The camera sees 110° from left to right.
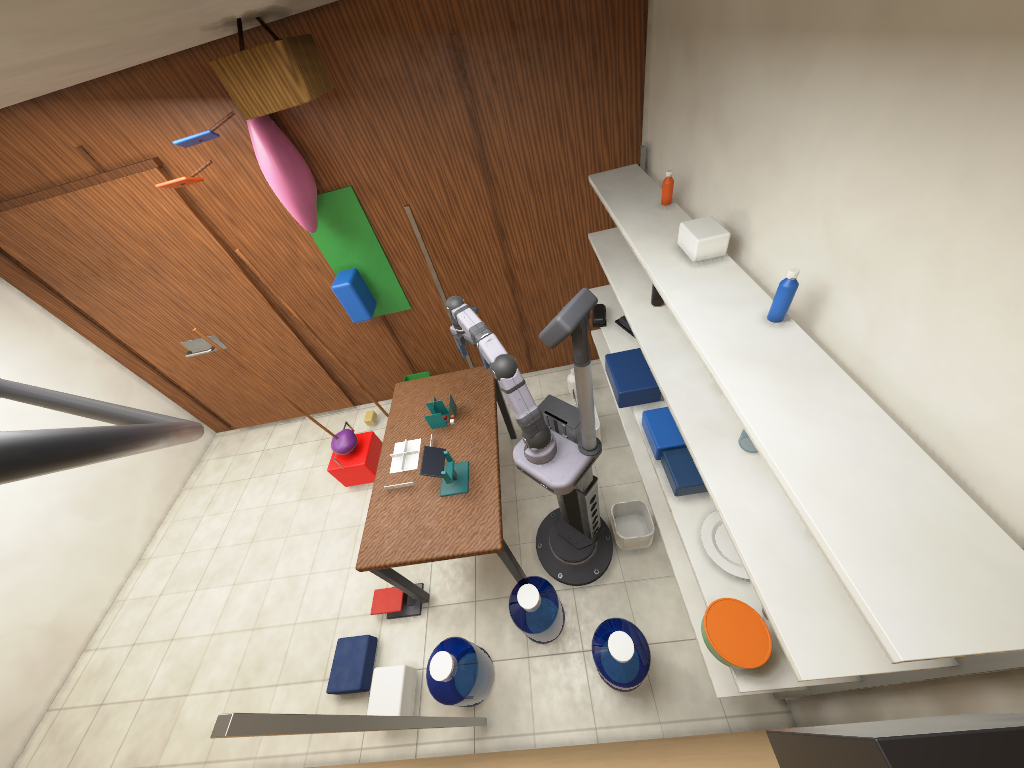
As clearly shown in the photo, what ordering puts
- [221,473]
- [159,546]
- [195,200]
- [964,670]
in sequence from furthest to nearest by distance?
[221,473]
[159,546]
[195,200]
[964,670]

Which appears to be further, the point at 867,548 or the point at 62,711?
the point at 62,711

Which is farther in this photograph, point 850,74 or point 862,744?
point 850,74

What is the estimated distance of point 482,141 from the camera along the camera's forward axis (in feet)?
6.75

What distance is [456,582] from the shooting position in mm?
2298

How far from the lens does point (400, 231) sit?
94.24 inches

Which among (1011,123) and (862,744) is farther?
(1011,123)

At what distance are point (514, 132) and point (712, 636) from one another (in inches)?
97.01

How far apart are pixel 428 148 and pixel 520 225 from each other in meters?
0.70

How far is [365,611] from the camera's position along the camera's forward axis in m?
2.29

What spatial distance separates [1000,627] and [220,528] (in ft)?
13.19

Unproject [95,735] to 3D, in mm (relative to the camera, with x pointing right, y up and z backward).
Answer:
(-2463, -2079, -2138)

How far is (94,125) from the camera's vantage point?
189.6 centimetres

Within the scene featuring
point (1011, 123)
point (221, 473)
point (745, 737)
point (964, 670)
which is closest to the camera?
point (1011, 123)

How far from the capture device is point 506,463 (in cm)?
280.8

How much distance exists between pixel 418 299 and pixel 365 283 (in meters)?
0.39

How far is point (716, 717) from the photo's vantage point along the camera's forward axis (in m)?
1.67

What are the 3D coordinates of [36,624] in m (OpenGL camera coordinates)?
(-3.038, -1.536, -2.310)

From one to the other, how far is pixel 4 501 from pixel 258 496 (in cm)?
133.0

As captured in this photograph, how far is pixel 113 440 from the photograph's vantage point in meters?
0.19

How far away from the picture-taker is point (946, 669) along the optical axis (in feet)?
2.63

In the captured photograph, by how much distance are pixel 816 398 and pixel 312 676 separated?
282.0 centimetres

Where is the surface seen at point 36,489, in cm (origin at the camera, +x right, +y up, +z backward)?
(-318.4, -70.7, -242.1)
